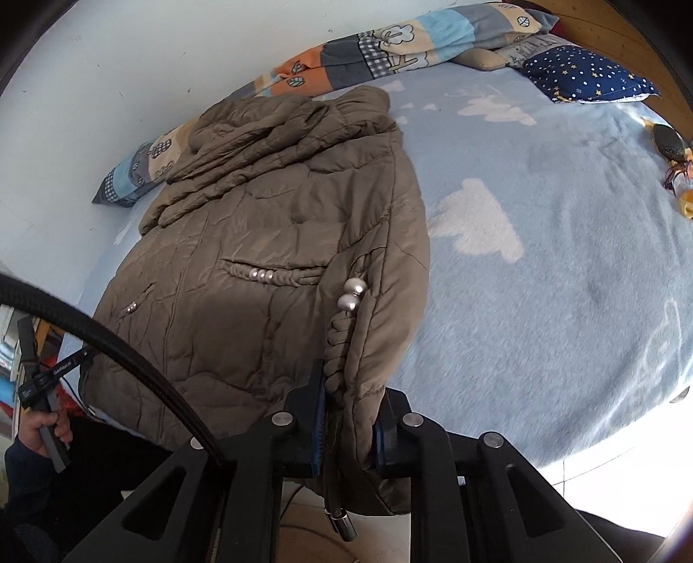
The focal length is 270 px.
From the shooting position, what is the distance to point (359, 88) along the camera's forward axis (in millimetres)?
350

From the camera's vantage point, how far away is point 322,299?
0.169 metres

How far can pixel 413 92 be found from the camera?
41.9 cm

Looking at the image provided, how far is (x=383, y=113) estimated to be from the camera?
0.983 feet

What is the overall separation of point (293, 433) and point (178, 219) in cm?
42.6

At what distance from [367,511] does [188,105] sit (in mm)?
1556

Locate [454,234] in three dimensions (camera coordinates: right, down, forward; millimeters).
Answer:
(90, -51, 196)

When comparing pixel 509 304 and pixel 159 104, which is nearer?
pixel 509 304

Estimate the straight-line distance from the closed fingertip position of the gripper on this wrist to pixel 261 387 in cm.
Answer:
6.8

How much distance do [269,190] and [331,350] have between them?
23.7cm

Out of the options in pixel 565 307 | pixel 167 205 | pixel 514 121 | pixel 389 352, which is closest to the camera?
pixel 389 352

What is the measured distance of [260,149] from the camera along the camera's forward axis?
302 millimetres

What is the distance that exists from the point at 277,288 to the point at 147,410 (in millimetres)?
191

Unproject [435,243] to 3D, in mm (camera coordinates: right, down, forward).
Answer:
(74, -43, 199)

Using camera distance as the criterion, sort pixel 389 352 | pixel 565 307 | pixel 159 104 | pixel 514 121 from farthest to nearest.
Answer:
1. pixel 159 104
2. pixel 514 121
3. pixel 565 307
4. pixel 389 352

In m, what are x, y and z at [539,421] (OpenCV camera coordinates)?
(0.121, 0.076, 0.116)

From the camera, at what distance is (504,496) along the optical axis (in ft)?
0.134

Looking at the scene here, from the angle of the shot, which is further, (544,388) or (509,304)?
(509,304)

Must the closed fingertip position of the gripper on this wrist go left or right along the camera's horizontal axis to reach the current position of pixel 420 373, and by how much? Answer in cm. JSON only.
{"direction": "right", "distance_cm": 4.8}

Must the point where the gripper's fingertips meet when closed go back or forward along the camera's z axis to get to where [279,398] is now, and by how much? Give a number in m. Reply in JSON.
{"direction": "forward", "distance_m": 0.025}

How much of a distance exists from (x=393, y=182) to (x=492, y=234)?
0.296 feet

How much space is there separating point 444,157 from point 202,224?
31.3cm

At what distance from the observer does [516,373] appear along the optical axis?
13.5 centimetres

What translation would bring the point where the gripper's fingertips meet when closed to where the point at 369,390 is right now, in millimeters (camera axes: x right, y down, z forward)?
(9, -3, -38)

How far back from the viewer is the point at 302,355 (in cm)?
15.8

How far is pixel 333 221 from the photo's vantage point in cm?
21.4

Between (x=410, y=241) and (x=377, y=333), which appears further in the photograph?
(x=410, y=241)
